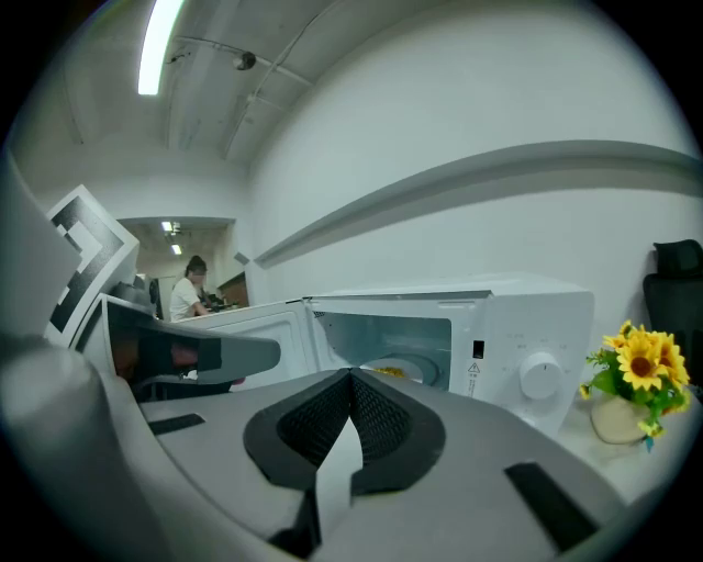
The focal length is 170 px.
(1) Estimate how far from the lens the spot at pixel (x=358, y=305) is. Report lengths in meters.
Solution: about 0.268 m
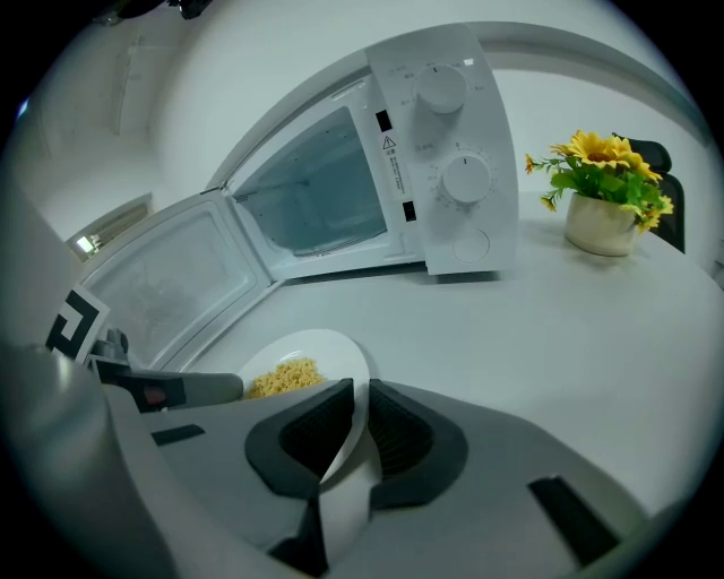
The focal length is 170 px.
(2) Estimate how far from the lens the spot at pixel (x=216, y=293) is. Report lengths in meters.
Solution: about 0.273 m
